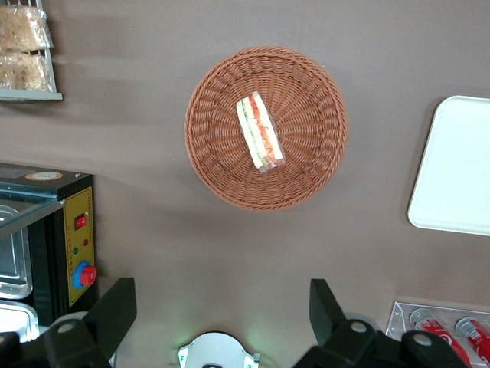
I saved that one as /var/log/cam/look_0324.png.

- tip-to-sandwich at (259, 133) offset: Right 35 millimeters, then up 87 millimeters, then forward 346 millimeters.
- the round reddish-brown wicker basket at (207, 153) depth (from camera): 582 millimeters.
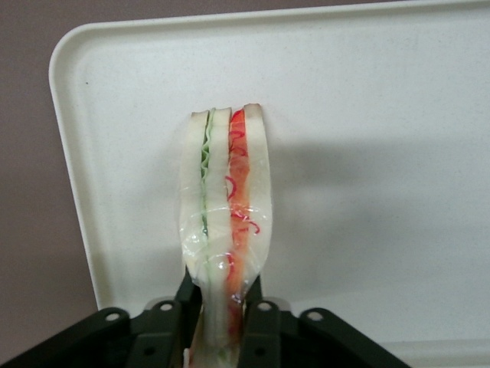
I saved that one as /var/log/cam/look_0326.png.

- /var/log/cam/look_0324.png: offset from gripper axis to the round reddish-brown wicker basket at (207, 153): Left 62 millimeters, then up 48 millimeters.
